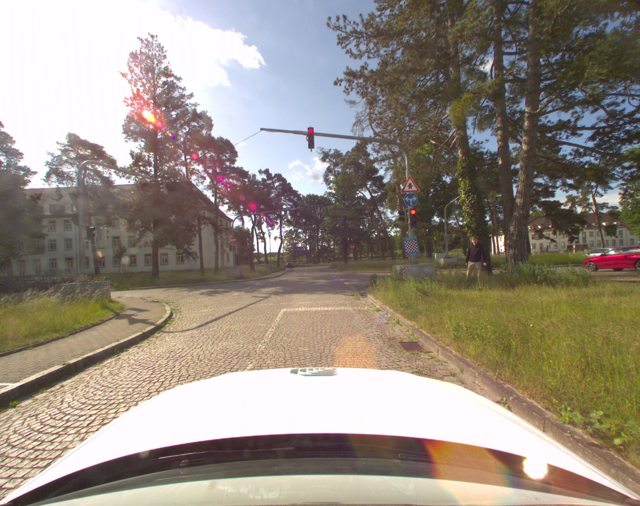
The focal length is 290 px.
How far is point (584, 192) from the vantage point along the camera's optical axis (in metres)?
71.9

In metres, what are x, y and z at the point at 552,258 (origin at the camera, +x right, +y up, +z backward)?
(22.16, -0.55, -28.50)

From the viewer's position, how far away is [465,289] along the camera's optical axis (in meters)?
8.59

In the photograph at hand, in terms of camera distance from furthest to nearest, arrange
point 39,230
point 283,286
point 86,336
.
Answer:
point 39,230
point 283,286
point 86,336

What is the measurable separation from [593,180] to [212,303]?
1764 centimetres

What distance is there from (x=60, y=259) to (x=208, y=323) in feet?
205

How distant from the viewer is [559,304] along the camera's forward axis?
241 inches

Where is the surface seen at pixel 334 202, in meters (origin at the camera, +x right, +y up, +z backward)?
(2.00, 7.25, -41.97)

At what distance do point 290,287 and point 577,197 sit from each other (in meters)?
86.9

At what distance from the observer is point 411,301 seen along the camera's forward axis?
811 cm

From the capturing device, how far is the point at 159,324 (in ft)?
25.2

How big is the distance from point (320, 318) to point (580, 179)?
1404 centimetres

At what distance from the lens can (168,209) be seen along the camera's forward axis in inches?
1054

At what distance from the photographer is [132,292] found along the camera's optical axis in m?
19.2

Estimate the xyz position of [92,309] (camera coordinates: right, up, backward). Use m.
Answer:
(-7.26, -1.77, -8.90)

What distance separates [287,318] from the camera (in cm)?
774

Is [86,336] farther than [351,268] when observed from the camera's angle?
No

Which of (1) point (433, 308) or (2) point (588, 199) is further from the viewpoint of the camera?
(2) point (588, 199)

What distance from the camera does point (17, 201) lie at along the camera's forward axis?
25.8 m

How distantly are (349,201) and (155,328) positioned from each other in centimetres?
3839

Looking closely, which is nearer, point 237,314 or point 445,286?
point 237,314

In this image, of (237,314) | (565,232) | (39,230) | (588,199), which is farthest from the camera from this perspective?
(588,199)

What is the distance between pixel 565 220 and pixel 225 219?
5740 cm
